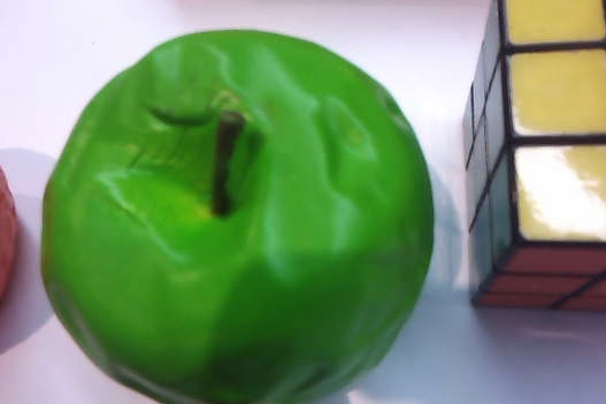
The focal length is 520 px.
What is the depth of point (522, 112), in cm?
9.3
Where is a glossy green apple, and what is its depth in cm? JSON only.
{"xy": [261, 300], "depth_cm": 8.0}
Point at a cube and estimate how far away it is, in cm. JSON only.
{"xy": [553, 122], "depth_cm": 9.2}
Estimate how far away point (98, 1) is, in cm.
20.2
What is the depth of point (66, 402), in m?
0.153
